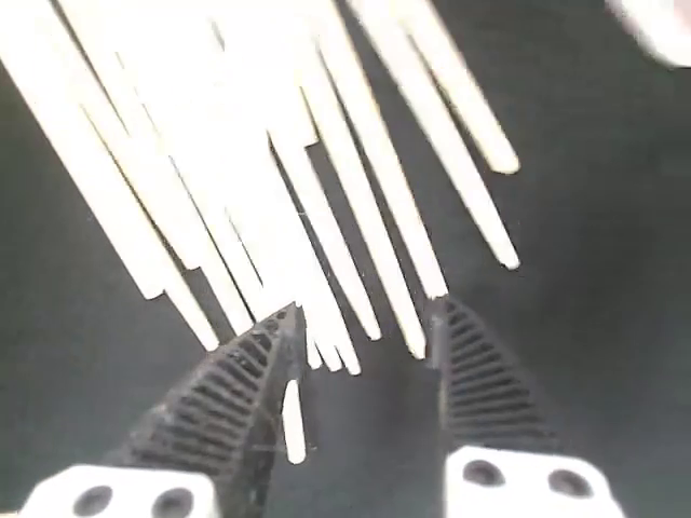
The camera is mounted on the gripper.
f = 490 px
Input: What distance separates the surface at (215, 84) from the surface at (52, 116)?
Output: 4.7cm
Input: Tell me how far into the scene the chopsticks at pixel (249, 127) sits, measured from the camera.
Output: 14.5cm
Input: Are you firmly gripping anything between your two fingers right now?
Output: No, the fingers are open
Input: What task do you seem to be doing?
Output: Picking up thin, pale sticks
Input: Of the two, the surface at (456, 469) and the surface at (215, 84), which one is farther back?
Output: The surface at (215, 84)
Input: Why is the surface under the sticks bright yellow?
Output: It isn't yellow; it's dark grey or black
